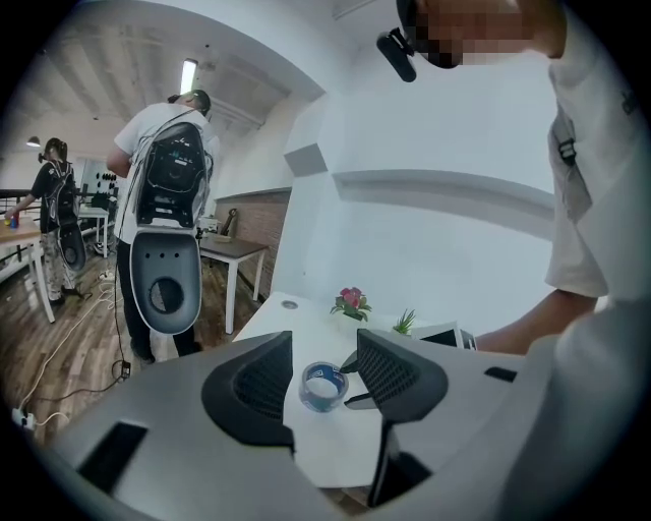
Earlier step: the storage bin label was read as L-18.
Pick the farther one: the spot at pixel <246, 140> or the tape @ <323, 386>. The spot at pixel <246, 140>
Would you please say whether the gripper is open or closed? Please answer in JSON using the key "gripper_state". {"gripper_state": "open"}
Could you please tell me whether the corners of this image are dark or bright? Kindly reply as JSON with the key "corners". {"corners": "dark"}
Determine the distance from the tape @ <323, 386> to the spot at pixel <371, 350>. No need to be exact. 11 inches
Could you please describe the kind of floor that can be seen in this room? The floor has a wood-plank look in brown tones.
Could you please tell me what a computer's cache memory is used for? Cache memory keeps frequently used data close to the processor so that it can be accessed more quickly.
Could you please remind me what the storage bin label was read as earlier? The storage bin label was read as L-18.
